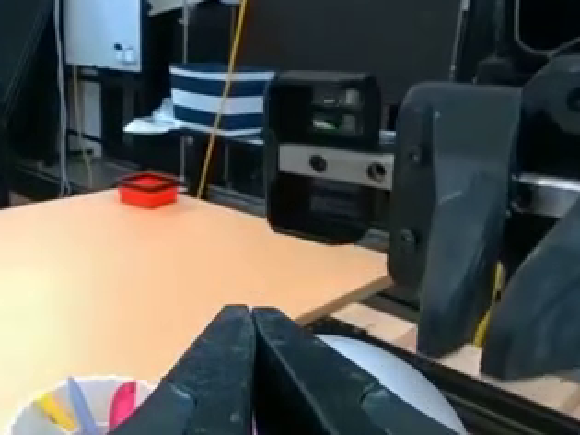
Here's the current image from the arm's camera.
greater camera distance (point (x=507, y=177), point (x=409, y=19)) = point (x=409, y=19)
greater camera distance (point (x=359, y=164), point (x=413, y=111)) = point (x=359, y=164)
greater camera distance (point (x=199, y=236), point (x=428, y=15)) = point (x=428, y=15)
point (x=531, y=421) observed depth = 64.8 centimetres
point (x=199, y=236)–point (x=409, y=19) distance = 189.1 centimetres
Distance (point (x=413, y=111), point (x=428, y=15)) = 270.1 centimetres
